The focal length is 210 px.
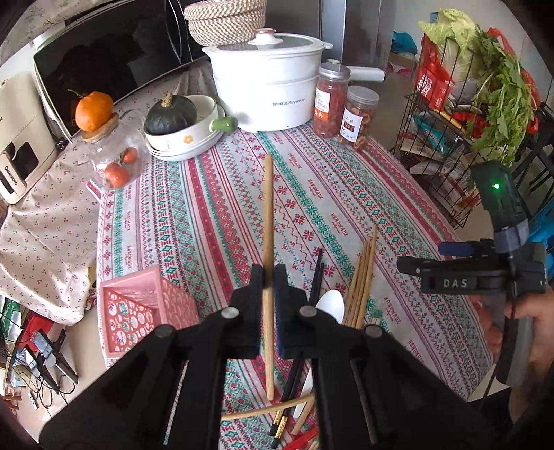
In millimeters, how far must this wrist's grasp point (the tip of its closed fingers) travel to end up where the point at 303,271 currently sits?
140

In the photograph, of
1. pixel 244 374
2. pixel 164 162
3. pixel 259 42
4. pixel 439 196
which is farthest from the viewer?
pixel 439 196

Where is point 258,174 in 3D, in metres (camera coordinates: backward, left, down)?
(-0.351, 0.014, -0.072)

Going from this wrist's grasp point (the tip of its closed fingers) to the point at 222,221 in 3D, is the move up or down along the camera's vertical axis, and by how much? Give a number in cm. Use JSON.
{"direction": "up", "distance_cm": 3.0}

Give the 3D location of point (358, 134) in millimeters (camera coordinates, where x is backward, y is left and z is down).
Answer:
(-340, -165, -152)

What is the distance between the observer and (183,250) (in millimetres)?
279

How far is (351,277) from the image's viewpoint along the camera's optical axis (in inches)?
9.78

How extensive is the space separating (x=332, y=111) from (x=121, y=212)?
42.8 centimetres

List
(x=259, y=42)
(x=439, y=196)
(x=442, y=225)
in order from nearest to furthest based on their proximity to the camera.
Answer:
(x=442, y=225), (x=259, y=42), (x=439, y=196)

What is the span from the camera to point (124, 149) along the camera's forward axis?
0.36 m

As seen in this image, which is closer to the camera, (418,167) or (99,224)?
(99,224)

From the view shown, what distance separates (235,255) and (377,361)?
0.24m

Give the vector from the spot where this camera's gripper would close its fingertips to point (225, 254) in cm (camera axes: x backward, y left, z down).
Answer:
(-14.5, 5.6, 1.4)

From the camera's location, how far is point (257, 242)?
0.932 feet

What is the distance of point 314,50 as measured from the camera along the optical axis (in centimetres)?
26.8

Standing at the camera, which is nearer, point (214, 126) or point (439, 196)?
point (214, 126)

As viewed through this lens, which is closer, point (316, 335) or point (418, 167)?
point (316, 335)

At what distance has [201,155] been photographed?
1.265 ft

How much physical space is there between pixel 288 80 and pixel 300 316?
35.7cm

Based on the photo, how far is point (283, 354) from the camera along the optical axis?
6.1cm

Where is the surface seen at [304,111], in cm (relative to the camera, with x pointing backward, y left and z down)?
(-37.7, -7.3, -20.8)

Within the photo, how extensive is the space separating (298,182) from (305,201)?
0.04 metres

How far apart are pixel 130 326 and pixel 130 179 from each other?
303mm

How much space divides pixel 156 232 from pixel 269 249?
23.1 centimetres

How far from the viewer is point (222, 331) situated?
0.06 meters

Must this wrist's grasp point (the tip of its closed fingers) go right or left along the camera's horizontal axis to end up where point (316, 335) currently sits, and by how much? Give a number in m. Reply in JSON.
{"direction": "right", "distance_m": 0.017}

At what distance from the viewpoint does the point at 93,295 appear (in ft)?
1.60
